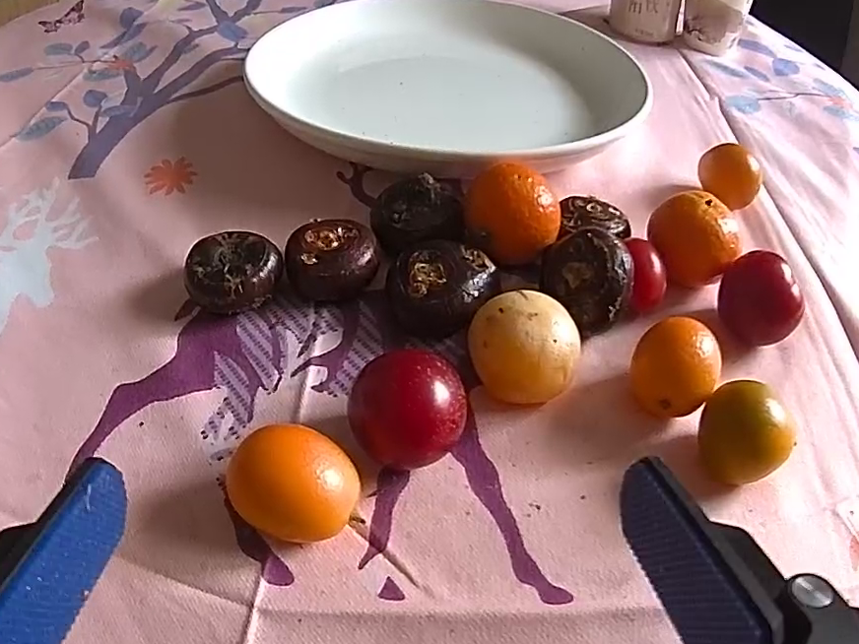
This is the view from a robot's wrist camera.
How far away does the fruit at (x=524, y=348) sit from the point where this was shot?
20.3 centimetres.

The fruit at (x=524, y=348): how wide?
4.0 centimetres.

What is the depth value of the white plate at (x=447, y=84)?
38.9 centimetres.

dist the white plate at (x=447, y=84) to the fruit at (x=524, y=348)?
24.6 centimetres.

